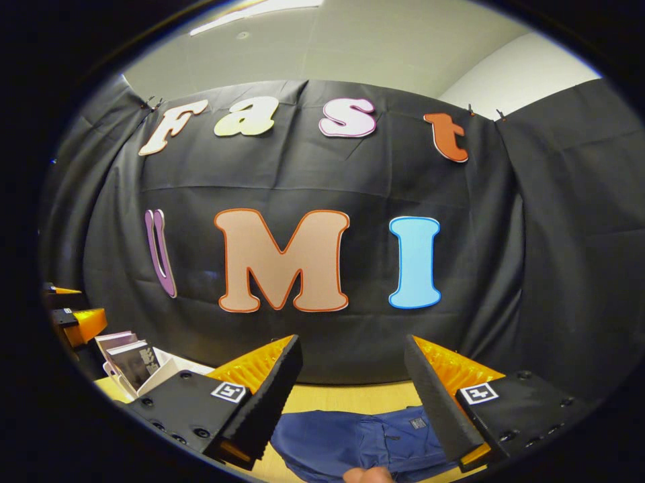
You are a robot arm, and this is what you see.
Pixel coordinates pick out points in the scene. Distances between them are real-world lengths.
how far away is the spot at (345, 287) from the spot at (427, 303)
22.9 cm.

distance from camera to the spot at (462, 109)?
63.0 cm.

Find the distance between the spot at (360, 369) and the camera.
49.5 cm.

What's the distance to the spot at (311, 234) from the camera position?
49.5 cm.

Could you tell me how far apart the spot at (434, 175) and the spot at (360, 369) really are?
68.7 cm.

